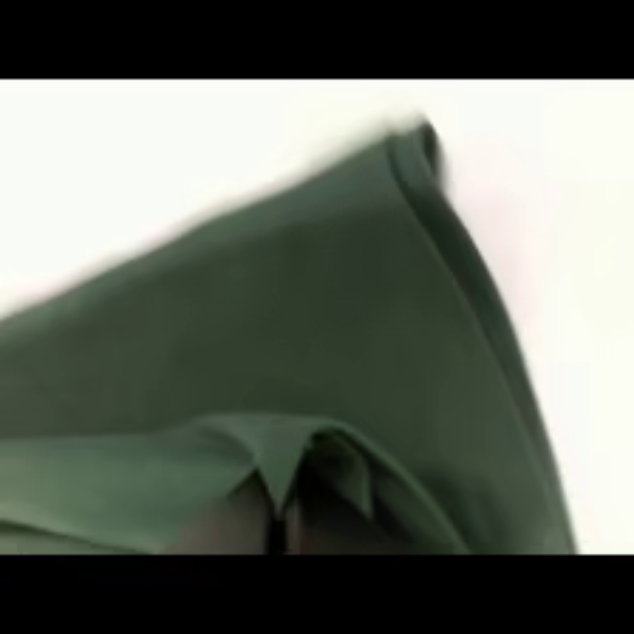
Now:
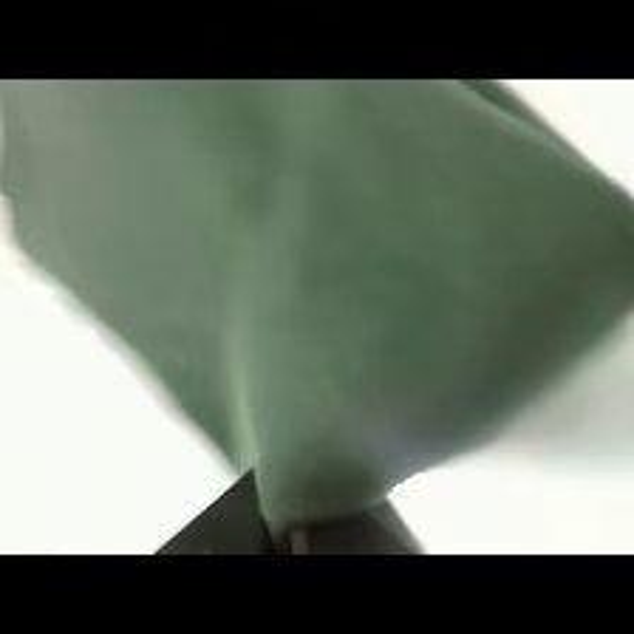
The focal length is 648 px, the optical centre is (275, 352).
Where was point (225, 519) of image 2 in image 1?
on the gripper
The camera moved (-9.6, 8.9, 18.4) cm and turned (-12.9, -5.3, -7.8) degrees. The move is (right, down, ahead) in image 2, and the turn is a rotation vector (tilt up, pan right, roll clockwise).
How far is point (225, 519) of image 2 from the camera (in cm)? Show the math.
In image 1: it moves with the camera, so can't triangulate
Depth by eye ≈ 14.7 cm
